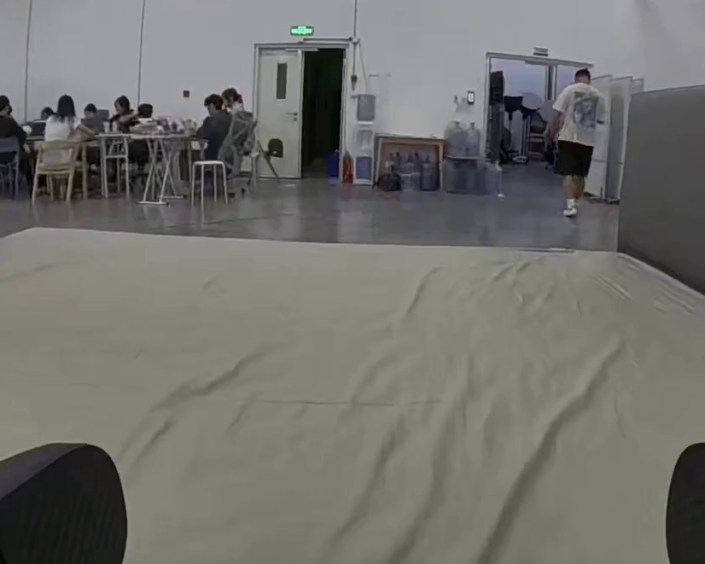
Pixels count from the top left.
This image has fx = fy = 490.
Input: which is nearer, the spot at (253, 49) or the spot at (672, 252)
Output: the spot at (672, 252)
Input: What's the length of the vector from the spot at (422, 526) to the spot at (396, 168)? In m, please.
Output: approximately 6.54 m
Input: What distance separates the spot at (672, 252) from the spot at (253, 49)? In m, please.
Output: approximately 7.15 m
